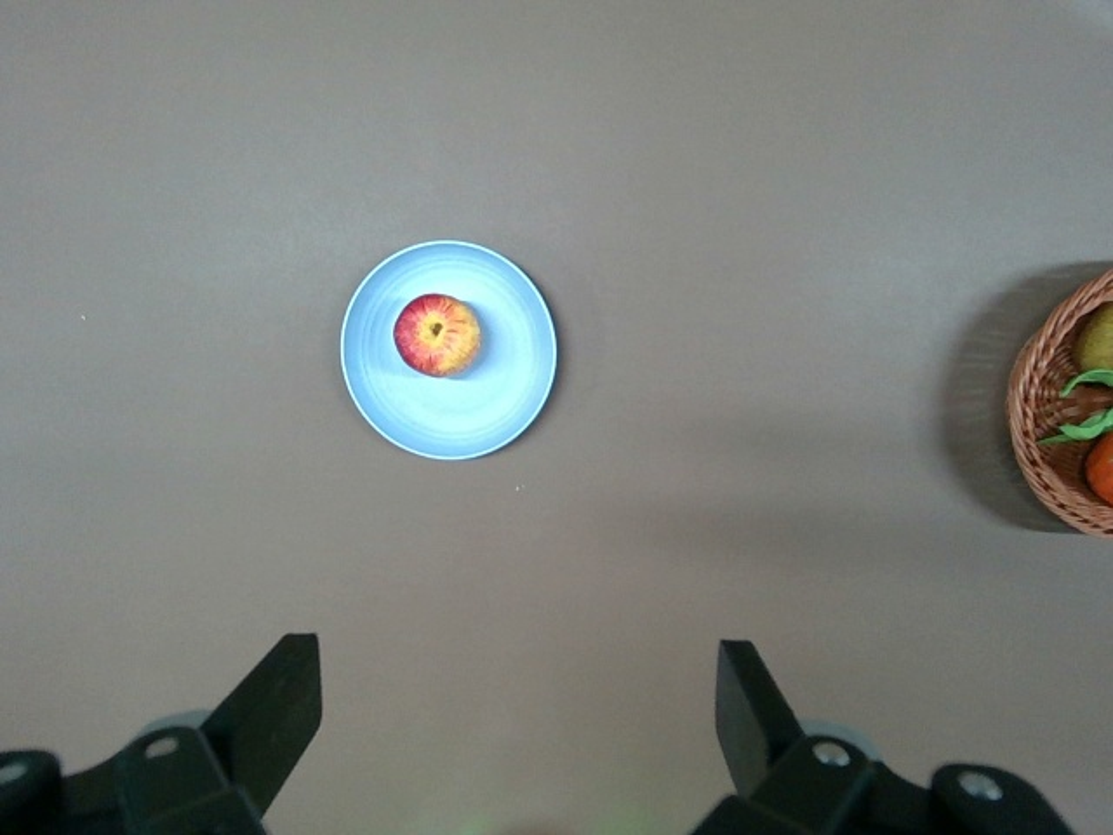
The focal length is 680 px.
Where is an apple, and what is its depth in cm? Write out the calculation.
Position in the image: (439, 326)
Edge pixels: (398, 316), (475, 354)
Size in the image = sqrt((475 - 398)^2 + (354 - 316)^2) = 86 px
True size ≈ 7.2 cm
Depth = focal length * true size / size in the image = 680 * 7.2 / 86 = 56.9 cm
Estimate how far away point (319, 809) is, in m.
0.710
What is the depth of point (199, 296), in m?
0.644
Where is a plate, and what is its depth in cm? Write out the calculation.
Position in the image: (465, 416)
Edge pixels: (448, 240), (448, 458)
Size in the image = 458 - 240 = 218 px
True size ≈ 19.9 cm
Depth = focal length * true size / size in the image = 680 * 19.9 / 218 = 62.1 cm
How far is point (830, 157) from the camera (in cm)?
59.8
